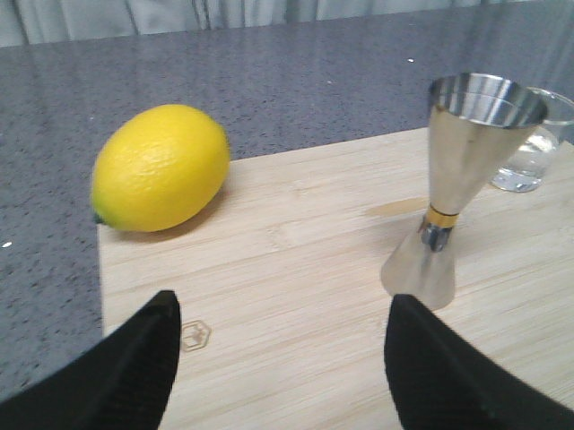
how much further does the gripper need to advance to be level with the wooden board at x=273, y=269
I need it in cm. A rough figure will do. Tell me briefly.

About 13 centimetres along the axis.

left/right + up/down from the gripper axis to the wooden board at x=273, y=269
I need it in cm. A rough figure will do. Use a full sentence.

It's 1 centimetre to the left and 6 centimetres down in the gripper's frame.

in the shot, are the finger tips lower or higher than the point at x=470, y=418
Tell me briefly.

In the shot, the finger tips appear higher than the point at x=470, y=418.

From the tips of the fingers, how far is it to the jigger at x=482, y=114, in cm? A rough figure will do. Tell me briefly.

Around 14 centimetres, I'd say.

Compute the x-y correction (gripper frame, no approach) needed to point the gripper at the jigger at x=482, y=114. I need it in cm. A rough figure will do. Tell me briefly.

You'd move 9 centimetres right and 4 centimetres up.

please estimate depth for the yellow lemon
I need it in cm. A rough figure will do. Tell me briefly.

Roughly 24 centimetres.

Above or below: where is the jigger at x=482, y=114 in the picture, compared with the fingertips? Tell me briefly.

The jigger at x=482, y=114 appears above the fingertips in the picture.

